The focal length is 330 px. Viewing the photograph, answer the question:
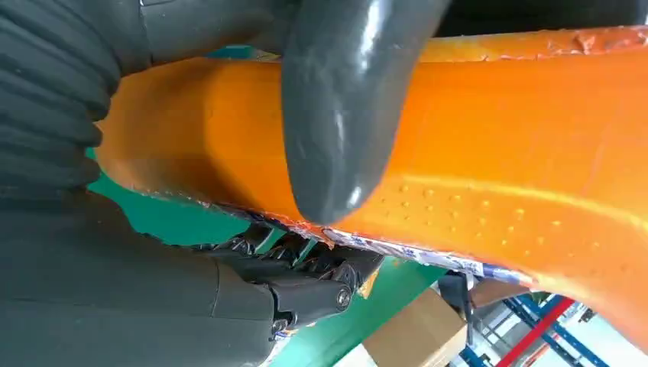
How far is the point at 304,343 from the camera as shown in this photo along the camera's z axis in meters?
0.572

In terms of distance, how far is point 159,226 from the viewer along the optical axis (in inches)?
11.77

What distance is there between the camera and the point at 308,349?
596 mm

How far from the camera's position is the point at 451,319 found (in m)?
0.760

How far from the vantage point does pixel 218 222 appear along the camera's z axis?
333mm

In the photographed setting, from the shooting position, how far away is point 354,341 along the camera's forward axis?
2.292ft

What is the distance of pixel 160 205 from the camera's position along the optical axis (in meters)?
0.288

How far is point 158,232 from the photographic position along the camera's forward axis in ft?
0.988
